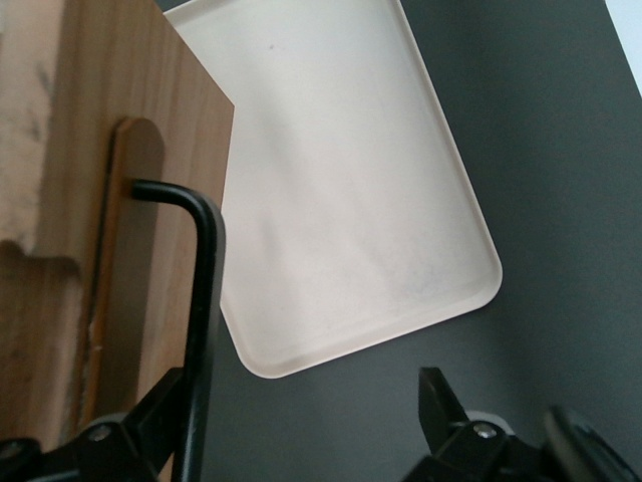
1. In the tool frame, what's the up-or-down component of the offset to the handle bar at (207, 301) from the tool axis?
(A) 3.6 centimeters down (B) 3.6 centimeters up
(B) 3.6 centimeters up
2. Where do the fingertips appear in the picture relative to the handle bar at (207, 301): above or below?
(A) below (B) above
(A) below
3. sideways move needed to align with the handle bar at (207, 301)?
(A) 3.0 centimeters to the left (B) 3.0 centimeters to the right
(A) 3.0 centimeters to the left
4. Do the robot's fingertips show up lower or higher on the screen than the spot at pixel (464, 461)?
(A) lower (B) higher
(B) higher
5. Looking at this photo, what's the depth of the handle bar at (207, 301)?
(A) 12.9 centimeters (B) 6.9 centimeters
(A) 12.9 centimeters
